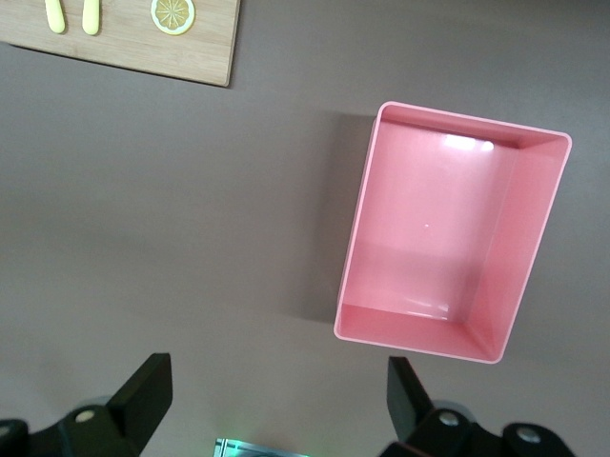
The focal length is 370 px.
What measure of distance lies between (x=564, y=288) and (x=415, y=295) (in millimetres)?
240

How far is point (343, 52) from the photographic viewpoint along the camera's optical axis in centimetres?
52.4

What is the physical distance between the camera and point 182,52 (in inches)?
20.42

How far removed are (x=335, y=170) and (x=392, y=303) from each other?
23.4 centimetres

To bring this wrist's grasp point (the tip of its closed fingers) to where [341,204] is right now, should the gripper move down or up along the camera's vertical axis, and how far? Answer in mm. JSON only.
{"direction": "up", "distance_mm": 100}

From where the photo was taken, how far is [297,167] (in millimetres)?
562

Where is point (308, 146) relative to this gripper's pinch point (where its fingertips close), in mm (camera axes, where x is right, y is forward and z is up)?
(12, 391, 186)

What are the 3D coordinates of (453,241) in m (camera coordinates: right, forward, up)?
(0.229, 0.578, -0.018)

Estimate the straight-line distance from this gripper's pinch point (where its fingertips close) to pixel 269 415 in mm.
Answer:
570

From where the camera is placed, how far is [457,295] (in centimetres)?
59.7

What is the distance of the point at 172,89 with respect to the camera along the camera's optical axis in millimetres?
540

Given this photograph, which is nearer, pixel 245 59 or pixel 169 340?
pixel 245 59

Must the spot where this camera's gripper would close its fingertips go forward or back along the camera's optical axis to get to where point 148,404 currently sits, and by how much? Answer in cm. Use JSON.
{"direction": "back", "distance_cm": 3.7}

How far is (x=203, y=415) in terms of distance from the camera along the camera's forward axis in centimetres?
66.4

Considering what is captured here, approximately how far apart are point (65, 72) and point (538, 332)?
2.778ft

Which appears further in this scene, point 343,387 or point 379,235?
point 343,387

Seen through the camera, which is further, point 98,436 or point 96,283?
point 96,283

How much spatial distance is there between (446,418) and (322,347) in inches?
21.45

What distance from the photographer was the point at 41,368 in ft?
2.13

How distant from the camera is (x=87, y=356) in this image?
2.109 feet

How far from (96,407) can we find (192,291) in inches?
20.47

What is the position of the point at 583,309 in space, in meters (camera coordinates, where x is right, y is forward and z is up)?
(0.451, 0.596, -0.130)

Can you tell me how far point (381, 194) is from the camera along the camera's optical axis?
566mm

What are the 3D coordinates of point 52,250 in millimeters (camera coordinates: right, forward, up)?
(-419, 601, -34)

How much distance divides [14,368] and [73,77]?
20.37 inches

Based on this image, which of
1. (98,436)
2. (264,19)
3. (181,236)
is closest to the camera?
(98,436)

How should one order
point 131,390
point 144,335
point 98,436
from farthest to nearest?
point 144,335 → point 131,390 → point 98,436
